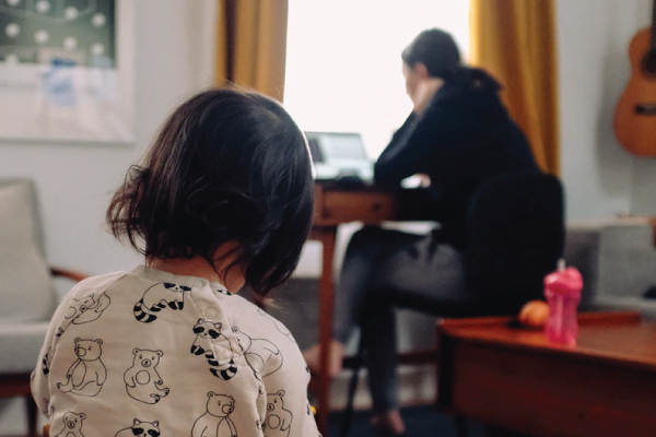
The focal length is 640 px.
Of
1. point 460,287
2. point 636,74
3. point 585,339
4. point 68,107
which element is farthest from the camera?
point 636,74

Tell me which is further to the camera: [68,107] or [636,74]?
[636,74]

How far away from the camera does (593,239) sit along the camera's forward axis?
2.27 metres

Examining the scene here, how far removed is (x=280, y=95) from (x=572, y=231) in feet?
3.91

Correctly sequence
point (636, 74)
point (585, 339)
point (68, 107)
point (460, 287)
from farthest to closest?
point (636, 74) > point (68, 107) > point (460, 287) > point (585, 339)

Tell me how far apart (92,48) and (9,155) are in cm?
46

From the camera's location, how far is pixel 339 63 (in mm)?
2637

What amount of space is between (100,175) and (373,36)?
125 cm

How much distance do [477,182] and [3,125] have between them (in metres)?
1.56

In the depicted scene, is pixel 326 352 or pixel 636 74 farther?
pixel 636 74

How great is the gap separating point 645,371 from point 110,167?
1.82m

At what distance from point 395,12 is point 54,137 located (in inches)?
57.7

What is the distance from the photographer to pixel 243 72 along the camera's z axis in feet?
7.50

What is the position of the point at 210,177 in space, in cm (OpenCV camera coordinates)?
(-12, -4, 66)

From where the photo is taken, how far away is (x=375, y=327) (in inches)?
82.6

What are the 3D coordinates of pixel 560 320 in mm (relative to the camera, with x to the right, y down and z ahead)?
(485, 213, 1326)

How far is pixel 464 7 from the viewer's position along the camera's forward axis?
9.21 ft

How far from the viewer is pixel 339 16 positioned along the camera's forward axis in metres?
2.63

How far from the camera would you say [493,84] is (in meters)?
1.97

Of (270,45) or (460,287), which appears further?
(270,45)

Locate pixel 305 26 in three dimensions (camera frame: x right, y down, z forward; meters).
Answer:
(-0.09, -0.77, 2.56)

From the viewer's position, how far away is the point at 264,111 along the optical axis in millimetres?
689

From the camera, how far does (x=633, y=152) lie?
9.61ft
